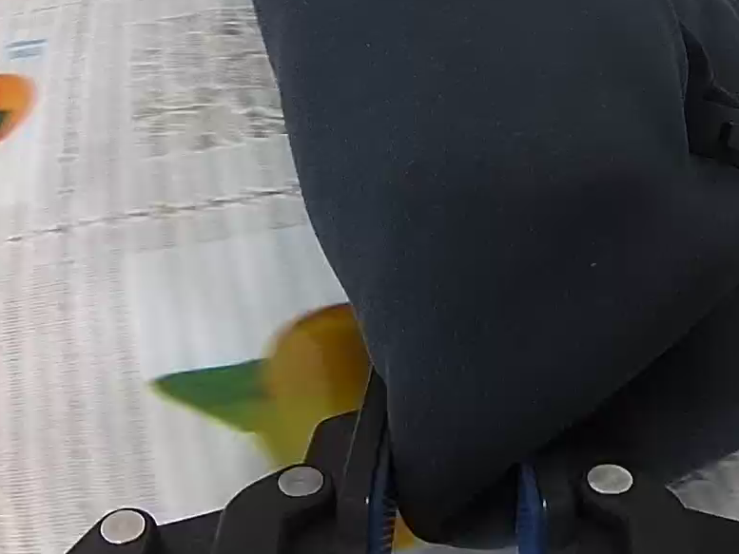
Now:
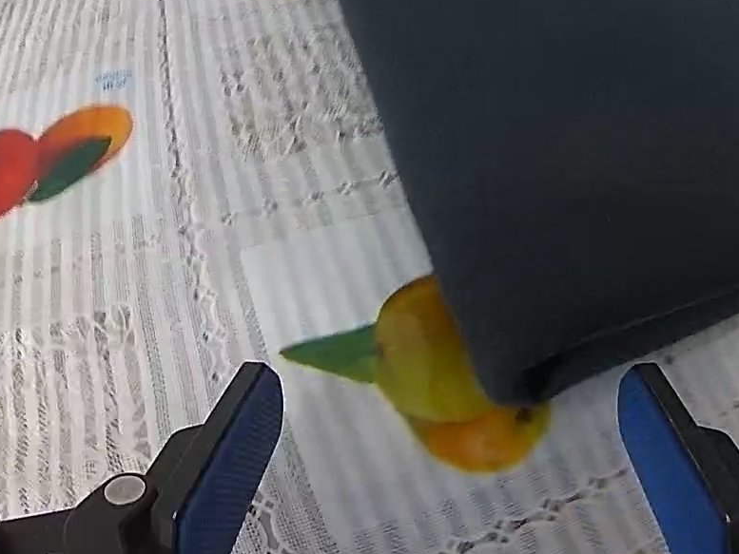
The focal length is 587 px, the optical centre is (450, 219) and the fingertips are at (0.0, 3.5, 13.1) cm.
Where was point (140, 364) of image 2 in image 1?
[0, 378]
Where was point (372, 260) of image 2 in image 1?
[268, 284]
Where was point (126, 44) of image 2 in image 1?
[47, 10]
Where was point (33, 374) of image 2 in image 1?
out of view
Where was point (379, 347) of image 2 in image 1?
[263, 388]
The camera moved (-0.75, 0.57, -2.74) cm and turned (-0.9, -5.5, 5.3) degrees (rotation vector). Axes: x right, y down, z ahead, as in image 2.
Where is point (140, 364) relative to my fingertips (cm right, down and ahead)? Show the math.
Same point in image 1: (0, 378)
Lens distortion: too large to triangulate
Estimated depth ≈ 14.8 cm
Right of the camera ≈ -8.9 cm
Down from the camera ≈ 4.2 cm
Offset = (right, down, depth) − fingertips = (-8.9, 4.2, 14.8) − (0.0, 3.5, 13.1) = (-8.9, 0.7, 1.7) cm
Would the fingertips close on that exact spot? no
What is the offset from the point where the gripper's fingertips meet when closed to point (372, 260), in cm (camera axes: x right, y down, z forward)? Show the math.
Same point in image 1: (268, 284)
Lens distortion: too large to triangulate
Estimated depth ≈ 18.1 cm
Right of the camera = (x − centre x) × depth / focal length = (372 − 450) × 18.1 / 587 = -2.4 cm
Down from the camera = (y − centre y) × depth / focal length = (260 − 219) × 18.1 / 587 = 1.3 cm
Offset = (right, down, depth) − fingertips = (-2.4, 1.3, 18.1) − (0.0, 3.5, 13.1) = (-2.4, -2.2, 5.0) cm
Would the fingertips close on that exact spot? no
